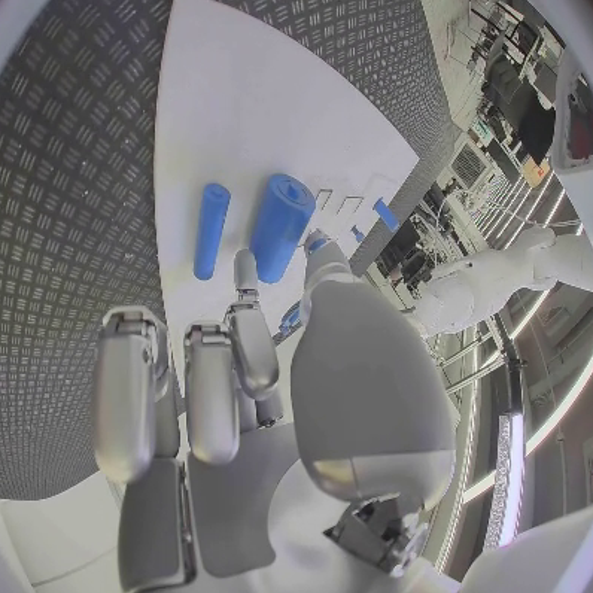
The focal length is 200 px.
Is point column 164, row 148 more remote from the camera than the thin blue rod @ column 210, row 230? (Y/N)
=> N
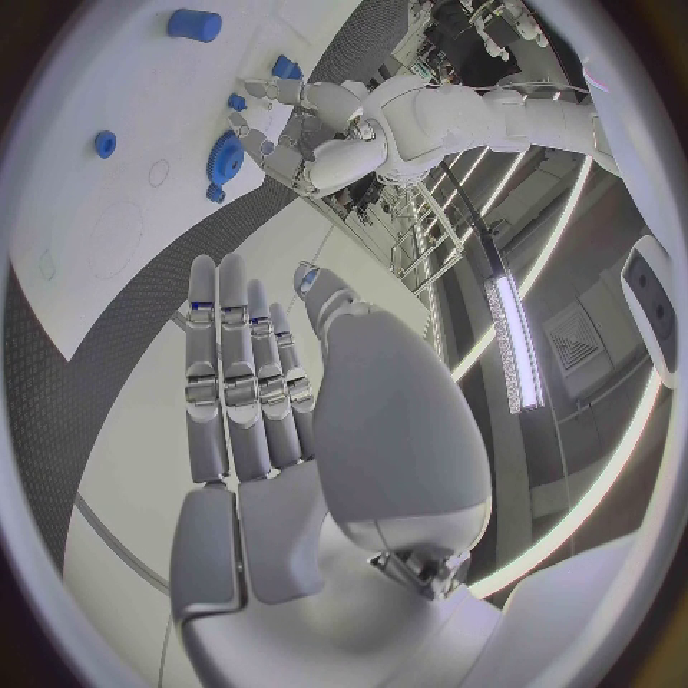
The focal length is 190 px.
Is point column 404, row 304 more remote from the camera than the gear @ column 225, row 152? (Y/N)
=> Y
